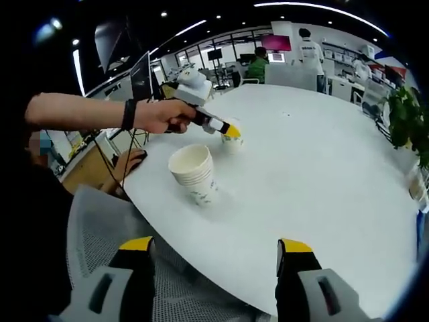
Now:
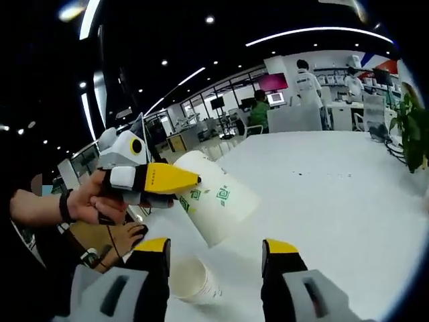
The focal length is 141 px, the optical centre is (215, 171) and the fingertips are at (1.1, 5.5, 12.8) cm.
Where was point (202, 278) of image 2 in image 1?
[204, 155]
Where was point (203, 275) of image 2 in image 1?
[205, 153]
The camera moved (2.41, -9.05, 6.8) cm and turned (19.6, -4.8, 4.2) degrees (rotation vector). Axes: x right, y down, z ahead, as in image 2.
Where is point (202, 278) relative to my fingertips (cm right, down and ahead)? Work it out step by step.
Match in image 1: (204, 155)
Lens distortion: too large to triangulate
Depth by eye ≈ 16.4 cm
Right of the camera ≈ -1.9 cm
Down from the camera ≈ 15.7 cm
From the fingertips = (right, down, depth) − fingertips = (-1.9, 15.7, 16.4) − (1.1, 5.5, 12.8) = (-3.0, 10.2, 3.6) cm
Between the fingers? no
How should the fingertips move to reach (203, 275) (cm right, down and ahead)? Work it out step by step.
Match in image 1: (205, 153)
Lens distortion: too large to triangulate
Depth by eye ≈ 16.8 cm
Right of the camera ≈ -1.8 cm
Down from the camera ≈ 15.5 cm
From the fingertips = (right, down, depth) − fingertips = (-1.8, 15.5, 16.8) − (1.1, 5.5, 12.8) = (-2.9, 10.0, 4.0) cm
Between the fingers? no
